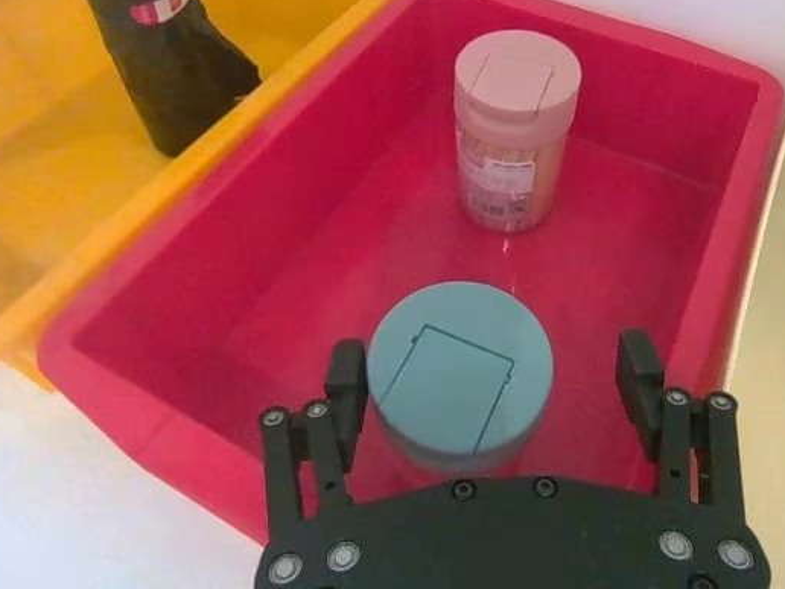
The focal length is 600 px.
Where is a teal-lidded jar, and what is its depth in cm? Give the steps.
Location: (458, 384)
Endpoints: (382, 419), (539, 321)
Size in pixels = √((539 - 382)² + (419 - 321)²) = 185 px
Actual size ≈ 5.0 cm
Depth = focal length × actual size / size in pixels = 600 × 5.0 / 185 = 16.2 cm
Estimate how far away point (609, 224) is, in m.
0.29
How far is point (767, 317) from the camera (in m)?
0.26
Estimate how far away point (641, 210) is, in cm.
29.5
